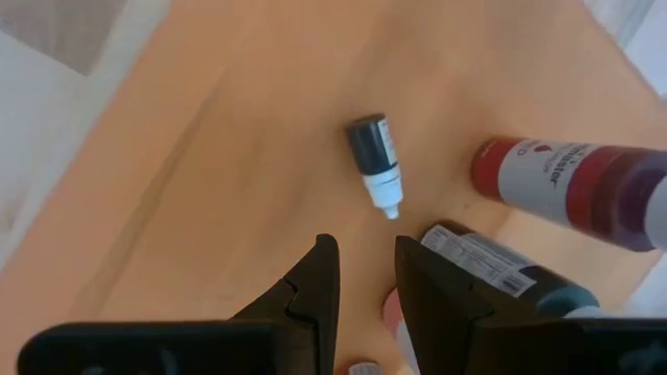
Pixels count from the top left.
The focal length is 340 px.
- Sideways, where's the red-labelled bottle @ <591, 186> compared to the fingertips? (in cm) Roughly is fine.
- right 8 cm
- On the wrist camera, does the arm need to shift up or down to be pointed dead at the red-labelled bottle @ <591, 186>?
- up
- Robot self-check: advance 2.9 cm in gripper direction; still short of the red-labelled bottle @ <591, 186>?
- no
